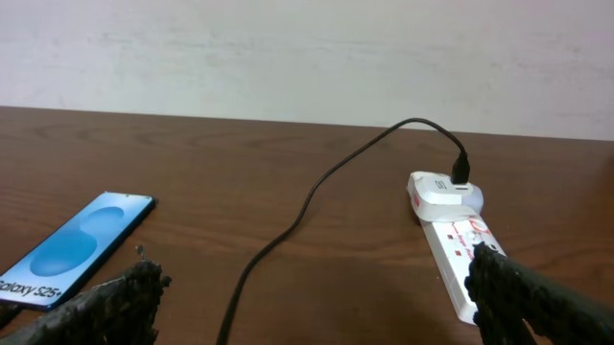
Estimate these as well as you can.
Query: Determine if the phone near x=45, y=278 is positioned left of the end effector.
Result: yep
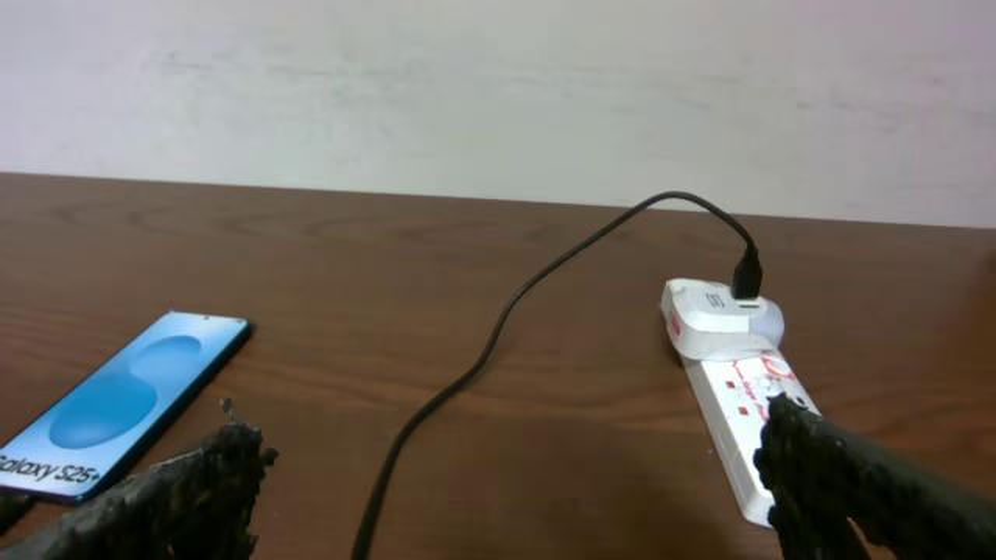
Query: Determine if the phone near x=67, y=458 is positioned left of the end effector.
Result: yep
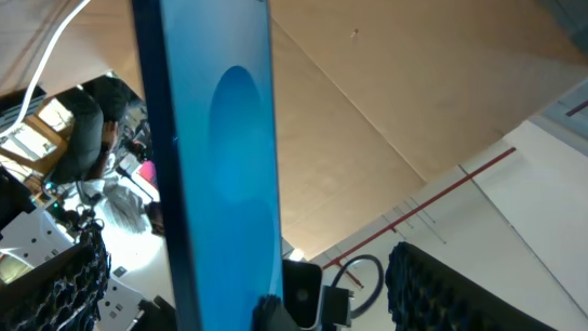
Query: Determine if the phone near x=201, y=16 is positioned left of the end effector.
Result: yep
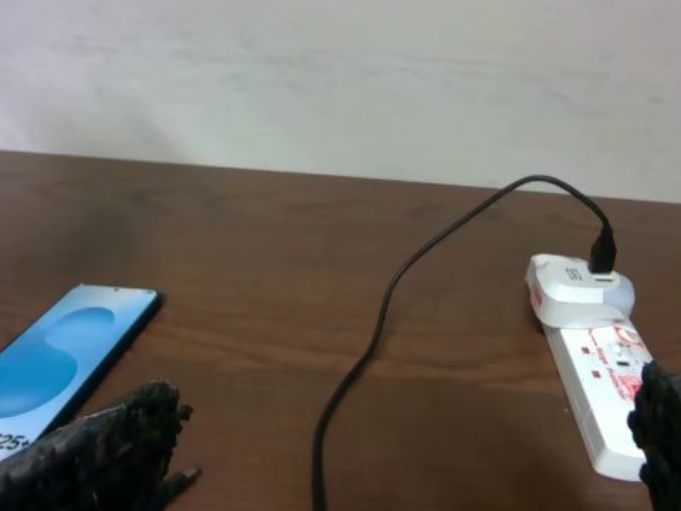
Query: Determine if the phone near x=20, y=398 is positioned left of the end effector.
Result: yep
